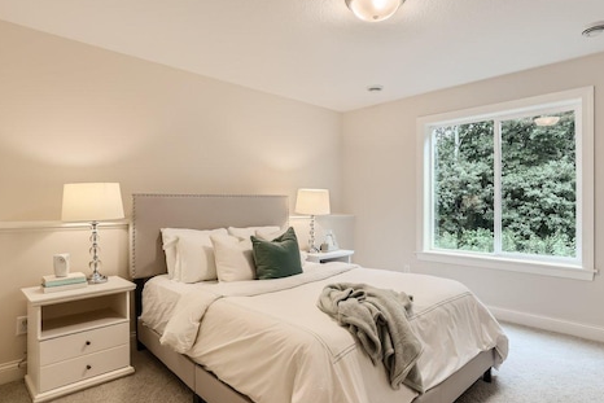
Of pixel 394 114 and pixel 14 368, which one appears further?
pixel 394 114

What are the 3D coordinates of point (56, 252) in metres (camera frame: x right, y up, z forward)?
(-1.82, -0.38, 2.76)

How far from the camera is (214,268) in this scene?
287cm

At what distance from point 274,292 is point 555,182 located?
2.96 meters

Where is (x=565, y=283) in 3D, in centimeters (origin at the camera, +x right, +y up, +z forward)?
(245, -76, 329)

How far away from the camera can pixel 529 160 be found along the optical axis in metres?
3.67

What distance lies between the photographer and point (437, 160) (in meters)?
4.40

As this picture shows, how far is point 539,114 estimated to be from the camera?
3.59 meters

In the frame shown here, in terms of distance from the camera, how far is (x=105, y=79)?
3.07m

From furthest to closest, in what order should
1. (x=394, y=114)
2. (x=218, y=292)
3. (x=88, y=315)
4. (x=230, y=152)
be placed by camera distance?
1. (x=394, y=114)
2. (x=230, y=152)
3. (x=88, y=315)
4. (x=218, y=292)

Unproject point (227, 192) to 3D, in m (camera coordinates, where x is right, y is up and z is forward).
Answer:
(-0.77, 0.09, 3.86)

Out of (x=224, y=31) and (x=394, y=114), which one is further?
(x=394, y=114)

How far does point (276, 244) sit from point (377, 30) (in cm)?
178

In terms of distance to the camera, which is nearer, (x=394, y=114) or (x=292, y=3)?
(x=292, y=3)

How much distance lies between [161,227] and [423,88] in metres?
3.11

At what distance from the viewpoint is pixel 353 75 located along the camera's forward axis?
371 centimetres

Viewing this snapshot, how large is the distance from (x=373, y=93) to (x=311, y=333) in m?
3.39

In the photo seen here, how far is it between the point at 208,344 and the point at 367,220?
3.23 m

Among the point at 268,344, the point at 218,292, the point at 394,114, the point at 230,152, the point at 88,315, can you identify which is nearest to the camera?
the point at 268,344

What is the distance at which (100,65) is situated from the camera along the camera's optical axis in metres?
3.05

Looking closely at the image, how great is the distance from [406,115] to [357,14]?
2331 millimetres

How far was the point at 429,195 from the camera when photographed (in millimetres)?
4372

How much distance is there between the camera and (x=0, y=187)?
2597mm
